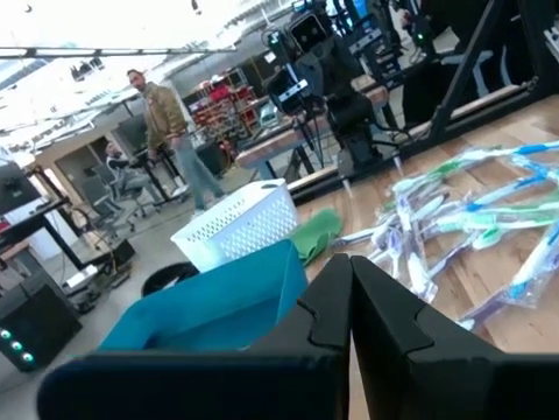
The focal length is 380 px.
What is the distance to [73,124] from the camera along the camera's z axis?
504.3 centimetres

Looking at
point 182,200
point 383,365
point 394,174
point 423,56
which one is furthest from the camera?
point 182,200

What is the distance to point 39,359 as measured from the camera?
3.286m

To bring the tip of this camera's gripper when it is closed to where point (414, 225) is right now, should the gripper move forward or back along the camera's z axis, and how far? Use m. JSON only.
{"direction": "forward", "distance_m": 0.340}

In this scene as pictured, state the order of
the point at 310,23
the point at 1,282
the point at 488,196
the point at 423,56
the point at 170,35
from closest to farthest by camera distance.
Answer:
1. the point at 488,196
2. the point at 310,23
3. the point at 423,56
4. the point at 1,282
5. the point at 170,35

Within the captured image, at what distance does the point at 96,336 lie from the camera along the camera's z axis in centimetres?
333.6

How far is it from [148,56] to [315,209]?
486.2cm

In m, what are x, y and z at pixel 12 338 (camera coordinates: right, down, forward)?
(-2.125, 1.032, 3.214)

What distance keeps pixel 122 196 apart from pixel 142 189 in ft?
0.890

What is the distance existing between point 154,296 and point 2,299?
3.788 metres

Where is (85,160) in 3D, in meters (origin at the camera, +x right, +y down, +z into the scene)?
(-2.479, -0.637, 5.118)

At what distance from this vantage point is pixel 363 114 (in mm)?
698

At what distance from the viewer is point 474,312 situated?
301 mm

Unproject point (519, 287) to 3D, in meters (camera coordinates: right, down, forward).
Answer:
(0.200, 0.064, 0.292)

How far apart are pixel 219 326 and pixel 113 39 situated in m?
5.151

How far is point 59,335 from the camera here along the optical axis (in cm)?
351.0

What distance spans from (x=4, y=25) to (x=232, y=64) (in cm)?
240.8

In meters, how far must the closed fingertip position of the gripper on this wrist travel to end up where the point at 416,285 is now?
0.283

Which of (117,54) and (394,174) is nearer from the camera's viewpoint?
(394,174)

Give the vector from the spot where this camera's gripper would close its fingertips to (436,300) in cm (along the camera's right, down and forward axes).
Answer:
(12.9, 6.7, 24.0)

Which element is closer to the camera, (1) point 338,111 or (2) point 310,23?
(2) point 310,23

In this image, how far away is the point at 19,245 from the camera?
12.150 feet

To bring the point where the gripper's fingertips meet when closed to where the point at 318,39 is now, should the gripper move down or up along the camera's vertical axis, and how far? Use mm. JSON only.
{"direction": "up", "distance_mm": 272}

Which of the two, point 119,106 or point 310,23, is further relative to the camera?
point 119,106

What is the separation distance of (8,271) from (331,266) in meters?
4.425

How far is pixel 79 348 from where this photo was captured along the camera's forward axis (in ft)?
10.775

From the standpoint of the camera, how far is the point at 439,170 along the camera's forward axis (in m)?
0.576
